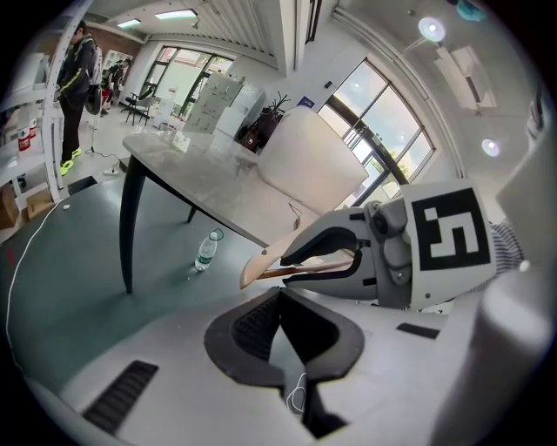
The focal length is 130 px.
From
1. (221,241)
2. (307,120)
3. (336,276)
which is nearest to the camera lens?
(336,276)

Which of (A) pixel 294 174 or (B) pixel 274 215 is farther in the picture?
(A) pixel 294 174

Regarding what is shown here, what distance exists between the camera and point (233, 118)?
2224 mm

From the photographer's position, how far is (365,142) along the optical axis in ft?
9.185

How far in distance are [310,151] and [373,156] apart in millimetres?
4058

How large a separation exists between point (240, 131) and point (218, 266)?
278.8 cm

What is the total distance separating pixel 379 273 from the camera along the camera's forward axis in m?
0.100

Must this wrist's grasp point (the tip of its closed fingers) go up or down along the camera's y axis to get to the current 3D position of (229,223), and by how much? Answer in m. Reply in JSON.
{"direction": "up", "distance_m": 0.052}

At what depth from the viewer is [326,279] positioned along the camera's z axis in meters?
0.120

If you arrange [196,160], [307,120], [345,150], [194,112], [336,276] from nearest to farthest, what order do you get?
1. [336,276]
2. [196,160]
3. [307,120]
4. [345,150]
5. [194,112]

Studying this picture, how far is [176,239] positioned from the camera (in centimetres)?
80.2

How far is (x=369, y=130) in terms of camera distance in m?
2.597

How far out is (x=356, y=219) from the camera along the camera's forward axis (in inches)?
5.00

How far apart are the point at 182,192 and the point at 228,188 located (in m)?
0.088

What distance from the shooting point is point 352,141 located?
261.5 centimetres

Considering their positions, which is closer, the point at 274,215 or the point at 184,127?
the point at 274,215

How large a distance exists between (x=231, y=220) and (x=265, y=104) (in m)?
3.522

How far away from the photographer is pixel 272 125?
2.078 m

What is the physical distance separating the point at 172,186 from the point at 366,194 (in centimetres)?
451.1

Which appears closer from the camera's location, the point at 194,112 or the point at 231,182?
the point at 231,182

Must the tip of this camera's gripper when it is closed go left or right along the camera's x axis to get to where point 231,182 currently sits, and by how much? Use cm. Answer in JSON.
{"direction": "left", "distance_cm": 10.1}

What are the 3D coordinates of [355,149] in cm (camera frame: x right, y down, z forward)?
(213.1, -197.5, 298.2)

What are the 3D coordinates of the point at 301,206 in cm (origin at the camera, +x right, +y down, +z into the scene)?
(8.5, -5.3, 44.2)

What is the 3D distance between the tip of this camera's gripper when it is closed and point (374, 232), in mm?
98

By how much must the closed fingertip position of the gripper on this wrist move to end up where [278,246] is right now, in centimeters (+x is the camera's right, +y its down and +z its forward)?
(-0.5, -2.1, 6.2)

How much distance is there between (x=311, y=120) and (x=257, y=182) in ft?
0.723

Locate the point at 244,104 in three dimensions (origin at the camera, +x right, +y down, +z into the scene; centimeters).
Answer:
(-66.7, -241.8, 213.7)
